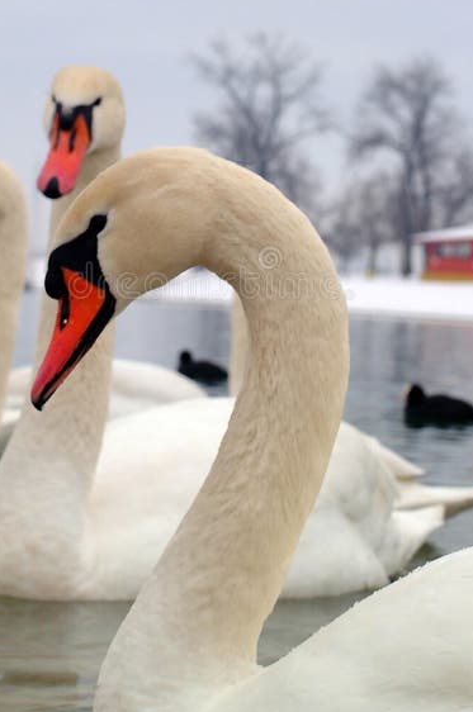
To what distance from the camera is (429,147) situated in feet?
217

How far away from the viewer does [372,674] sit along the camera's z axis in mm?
3043

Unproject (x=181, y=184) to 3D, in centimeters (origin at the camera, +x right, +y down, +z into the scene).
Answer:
(-11, -33, 336)

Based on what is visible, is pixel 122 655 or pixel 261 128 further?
pixel 261 128

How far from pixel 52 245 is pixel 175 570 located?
0.70 meters

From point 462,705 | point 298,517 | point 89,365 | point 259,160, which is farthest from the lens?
point 259,160

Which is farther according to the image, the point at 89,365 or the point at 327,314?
the point at 89,365

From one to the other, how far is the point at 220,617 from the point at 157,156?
3.00 ft

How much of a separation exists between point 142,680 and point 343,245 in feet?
234

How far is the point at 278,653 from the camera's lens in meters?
4.71

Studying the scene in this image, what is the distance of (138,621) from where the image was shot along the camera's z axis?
3468 mm

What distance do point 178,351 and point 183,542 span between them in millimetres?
20881

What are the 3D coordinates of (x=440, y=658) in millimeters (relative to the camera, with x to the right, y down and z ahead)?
(346, 512, 2983)

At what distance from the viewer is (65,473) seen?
525 cm

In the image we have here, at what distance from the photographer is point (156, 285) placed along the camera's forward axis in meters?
3.49

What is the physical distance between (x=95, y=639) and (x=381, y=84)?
62.7 m

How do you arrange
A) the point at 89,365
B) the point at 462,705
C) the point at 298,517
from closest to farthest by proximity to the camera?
1. the point at 462,705
2. the point at 298,517
3. the point at 89,365

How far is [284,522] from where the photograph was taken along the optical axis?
11.7 feet

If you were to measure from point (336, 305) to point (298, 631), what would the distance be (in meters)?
1.74

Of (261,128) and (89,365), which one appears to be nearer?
(89,365)

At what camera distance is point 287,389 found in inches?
138

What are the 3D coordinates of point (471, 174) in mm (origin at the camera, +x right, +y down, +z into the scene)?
(9376, -7269, 69437)

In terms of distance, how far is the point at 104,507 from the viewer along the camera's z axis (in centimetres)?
536
